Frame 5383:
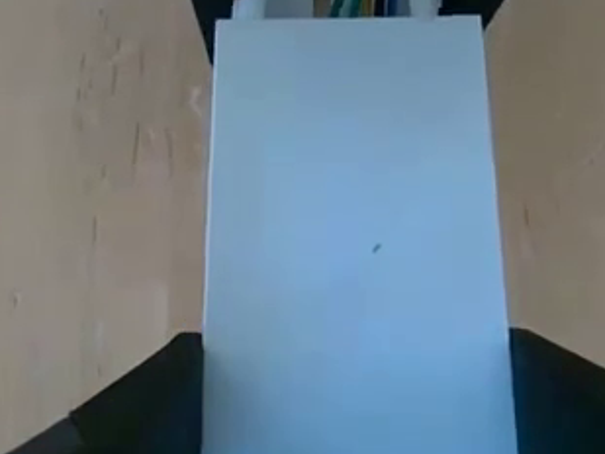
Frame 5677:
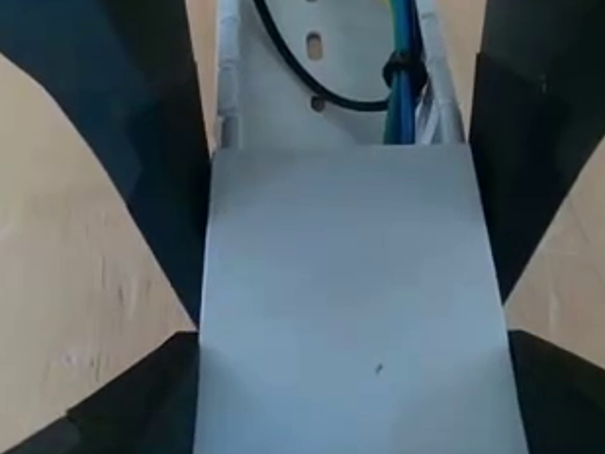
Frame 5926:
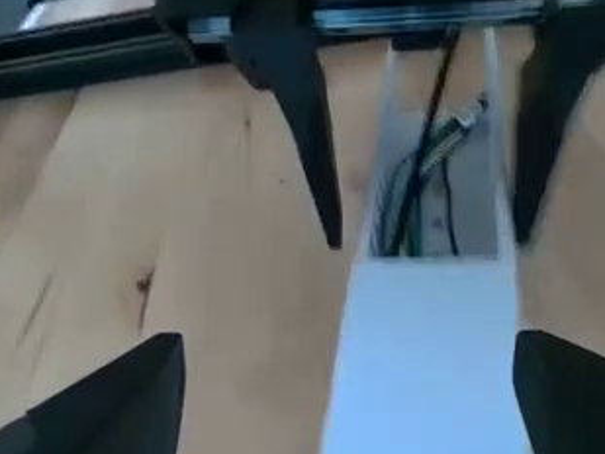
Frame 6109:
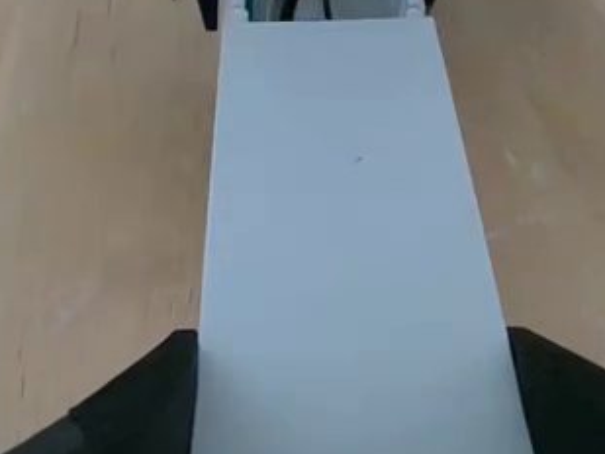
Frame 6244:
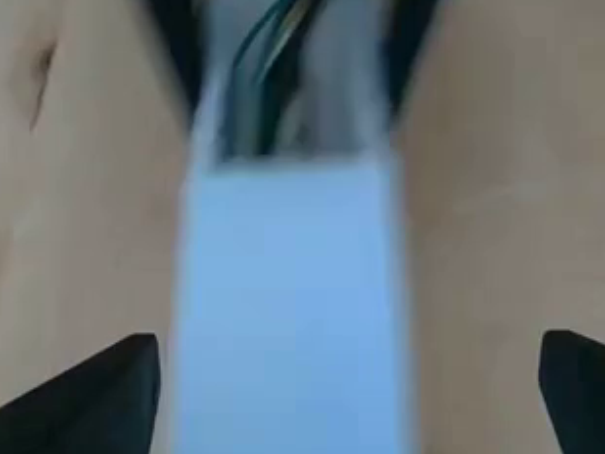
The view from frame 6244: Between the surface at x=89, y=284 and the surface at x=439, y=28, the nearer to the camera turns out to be the surface at x=89, y=284.
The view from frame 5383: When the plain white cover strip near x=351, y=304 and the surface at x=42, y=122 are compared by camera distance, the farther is the surface at x=42, y=122.
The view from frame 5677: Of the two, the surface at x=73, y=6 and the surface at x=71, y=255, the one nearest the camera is the surface at x=73, y=6.
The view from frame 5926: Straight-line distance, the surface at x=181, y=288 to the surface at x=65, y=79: 24.8 centimetres.
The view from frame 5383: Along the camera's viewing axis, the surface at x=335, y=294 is 10.4 centimetres out.
